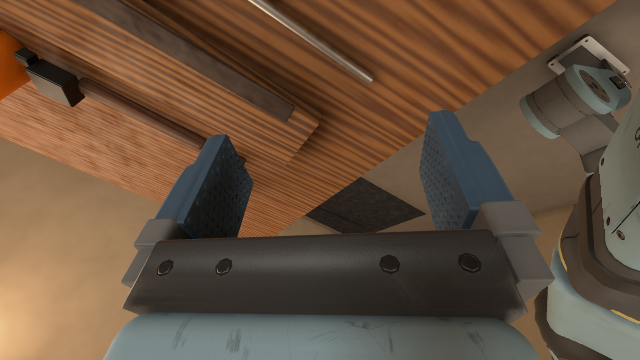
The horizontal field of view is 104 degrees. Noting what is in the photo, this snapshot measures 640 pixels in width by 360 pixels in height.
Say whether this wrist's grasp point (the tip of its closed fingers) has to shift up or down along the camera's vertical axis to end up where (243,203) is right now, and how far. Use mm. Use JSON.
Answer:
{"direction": "down", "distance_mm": 27}

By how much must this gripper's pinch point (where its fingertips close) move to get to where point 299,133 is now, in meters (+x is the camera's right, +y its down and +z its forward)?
(-0.034, -0.055, 0.242)

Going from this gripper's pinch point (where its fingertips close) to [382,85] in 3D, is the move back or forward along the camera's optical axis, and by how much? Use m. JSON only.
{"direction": "forward", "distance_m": 0.176}

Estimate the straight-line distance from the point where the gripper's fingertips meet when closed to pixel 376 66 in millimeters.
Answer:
206

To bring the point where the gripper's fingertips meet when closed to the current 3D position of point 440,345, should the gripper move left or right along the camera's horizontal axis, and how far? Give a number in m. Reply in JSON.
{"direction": "right", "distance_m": 0.019}

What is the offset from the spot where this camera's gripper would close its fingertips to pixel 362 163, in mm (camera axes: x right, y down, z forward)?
(70, -15, 304)

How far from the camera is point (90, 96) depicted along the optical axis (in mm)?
441

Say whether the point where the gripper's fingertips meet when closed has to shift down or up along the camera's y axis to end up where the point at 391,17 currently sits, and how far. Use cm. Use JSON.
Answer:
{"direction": "up", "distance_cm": 14.5}

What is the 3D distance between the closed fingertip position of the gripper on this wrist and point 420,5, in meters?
0.199

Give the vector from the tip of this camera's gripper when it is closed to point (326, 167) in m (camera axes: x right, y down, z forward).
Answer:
(0.008, -0.009, 0.340)

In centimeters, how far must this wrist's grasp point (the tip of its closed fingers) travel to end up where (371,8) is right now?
19.5

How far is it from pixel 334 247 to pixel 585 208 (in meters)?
0.165

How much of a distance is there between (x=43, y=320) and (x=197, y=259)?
2.325 metres

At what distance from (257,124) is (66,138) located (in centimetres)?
63.4

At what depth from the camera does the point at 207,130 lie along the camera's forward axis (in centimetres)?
47.2

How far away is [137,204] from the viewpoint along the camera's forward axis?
77.57 inches

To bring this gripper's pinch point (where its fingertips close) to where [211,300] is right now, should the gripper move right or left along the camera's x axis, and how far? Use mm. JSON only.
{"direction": "left", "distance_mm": 30}

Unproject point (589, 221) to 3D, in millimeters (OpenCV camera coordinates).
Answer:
(146, 23, 136)

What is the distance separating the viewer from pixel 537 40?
230mm

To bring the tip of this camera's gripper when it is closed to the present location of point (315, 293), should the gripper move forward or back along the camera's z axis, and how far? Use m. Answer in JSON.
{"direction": "back", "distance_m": 0.072}
